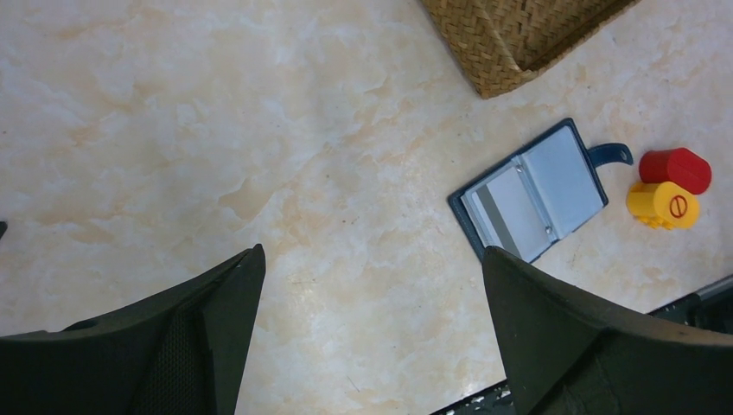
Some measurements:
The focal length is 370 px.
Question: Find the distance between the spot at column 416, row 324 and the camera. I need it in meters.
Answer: 0.347 meters

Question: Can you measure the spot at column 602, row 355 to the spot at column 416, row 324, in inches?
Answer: 11.3 inches

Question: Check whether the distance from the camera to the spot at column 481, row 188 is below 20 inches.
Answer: yes

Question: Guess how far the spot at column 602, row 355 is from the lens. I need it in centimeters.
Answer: 7.1 centimeters

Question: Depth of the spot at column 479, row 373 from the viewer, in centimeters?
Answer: 36.7 centimeters

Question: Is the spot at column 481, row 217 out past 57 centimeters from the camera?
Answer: no

